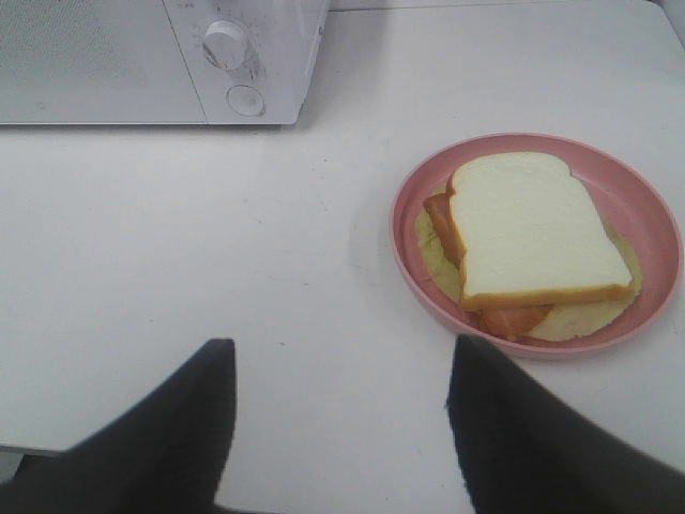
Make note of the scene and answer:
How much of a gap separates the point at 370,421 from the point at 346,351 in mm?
53

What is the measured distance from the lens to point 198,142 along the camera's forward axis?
552mm

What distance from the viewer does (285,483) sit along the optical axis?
1.101ft

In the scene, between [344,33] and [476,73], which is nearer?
[476,73]

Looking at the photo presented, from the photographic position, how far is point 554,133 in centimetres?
51.3

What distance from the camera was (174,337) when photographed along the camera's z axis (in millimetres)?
409

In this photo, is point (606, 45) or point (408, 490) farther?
point (606, 45)

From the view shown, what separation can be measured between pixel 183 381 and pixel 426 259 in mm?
328

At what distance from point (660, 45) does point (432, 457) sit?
1.693 feet

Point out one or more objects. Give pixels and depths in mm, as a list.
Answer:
- sandwich (529,241): 372 mm
- pink plate (412,230): 429 mm

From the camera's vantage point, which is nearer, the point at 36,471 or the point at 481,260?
the point at 36,471

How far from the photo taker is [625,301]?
0.362m

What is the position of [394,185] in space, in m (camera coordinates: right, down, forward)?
(0.047, -0.047, 0.488)

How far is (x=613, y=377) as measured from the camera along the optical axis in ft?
1.169

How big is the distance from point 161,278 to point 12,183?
0.220 m

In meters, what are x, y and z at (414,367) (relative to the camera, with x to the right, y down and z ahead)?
(0.050, 0.091, 0.374)

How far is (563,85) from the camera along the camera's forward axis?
21.95 inches

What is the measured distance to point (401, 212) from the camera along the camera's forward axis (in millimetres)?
434
